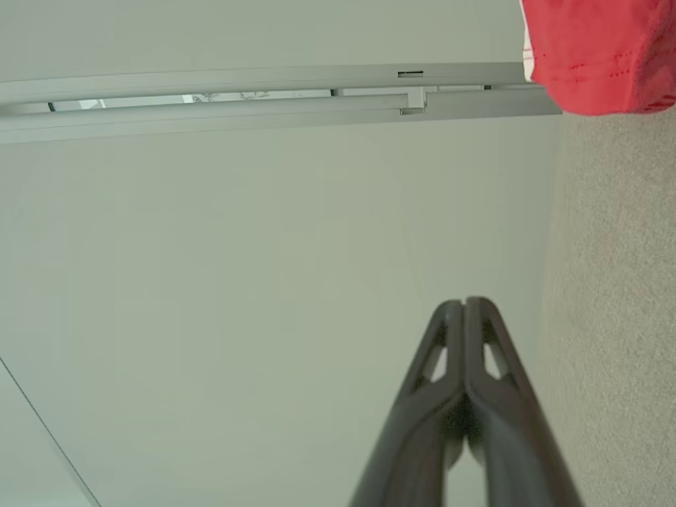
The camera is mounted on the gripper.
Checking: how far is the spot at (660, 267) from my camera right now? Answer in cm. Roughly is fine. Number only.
22

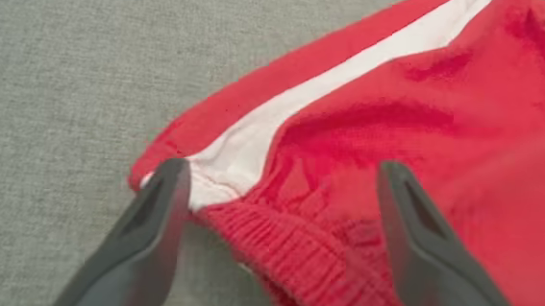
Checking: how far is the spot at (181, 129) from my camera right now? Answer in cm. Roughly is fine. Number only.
17

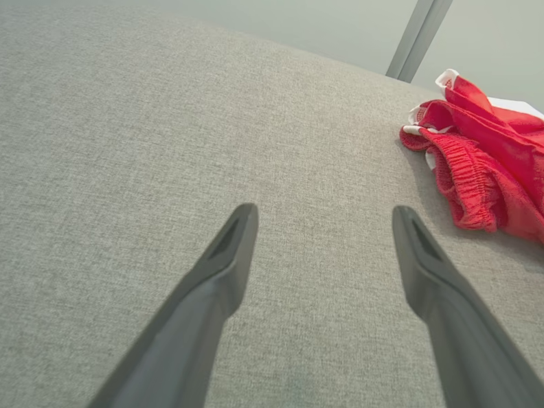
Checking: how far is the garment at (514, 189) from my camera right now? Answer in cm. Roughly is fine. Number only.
21

